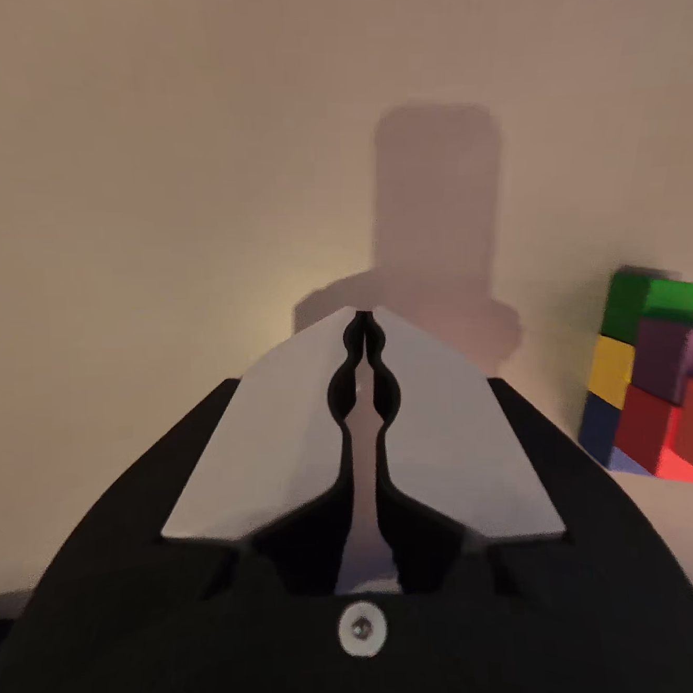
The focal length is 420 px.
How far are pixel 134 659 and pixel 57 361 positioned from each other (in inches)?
6.82

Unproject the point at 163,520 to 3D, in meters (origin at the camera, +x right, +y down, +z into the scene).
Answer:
(-0.029, 0.028, 0.069)

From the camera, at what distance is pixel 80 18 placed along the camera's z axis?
0.522 feet

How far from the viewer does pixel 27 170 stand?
0.172 metres

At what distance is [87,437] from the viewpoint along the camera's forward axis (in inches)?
7.72

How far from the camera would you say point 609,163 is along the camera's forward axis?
6.30 inches

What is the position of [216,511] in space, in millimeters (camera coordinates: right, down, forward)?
(-21, 27, 70)

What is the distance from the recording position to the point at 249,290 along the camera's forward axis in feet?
0.585

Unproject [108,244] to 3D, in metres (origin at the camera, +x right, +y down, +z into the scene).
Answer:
(-0.097, -0.041, 0.177)

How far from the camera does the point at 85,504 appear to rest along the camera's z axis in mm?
203

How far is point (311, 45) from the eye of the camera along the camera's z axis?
15.7 centimetres

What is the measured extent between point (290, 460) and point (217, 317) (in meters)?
0.117

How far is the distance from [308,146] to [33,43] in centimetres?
10.8

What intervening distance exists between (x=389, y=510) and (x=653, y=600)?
0.038 meters

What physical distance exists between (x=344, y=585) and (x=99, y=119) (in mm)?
228

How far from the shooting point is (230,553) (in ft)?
0.212

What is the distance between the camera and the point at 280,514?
6.9 centimetres
